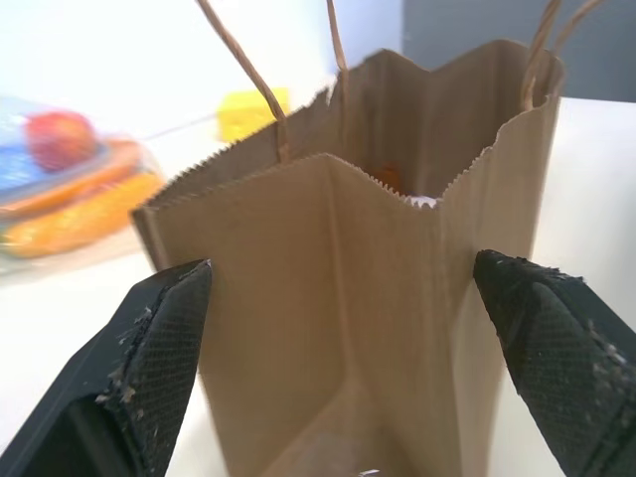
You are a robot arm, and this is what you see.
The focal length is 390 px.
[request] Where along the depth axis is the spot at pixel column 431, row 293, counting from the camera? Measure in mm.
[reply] 96mm
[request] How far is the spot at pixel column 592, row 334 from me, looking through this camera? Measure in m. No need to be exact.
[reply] 0.06m
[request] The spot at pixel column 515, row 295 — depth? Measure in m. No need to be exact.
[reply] 0.08m
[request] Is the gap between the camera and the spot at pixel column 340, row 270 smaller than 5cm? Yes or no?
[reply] No
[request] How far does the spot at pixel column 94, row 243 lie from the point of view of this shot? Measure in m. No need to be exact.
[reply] 0.36m
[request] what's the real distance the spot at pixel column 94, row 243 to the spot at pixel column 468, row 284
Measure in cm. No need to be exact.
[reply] 35cm
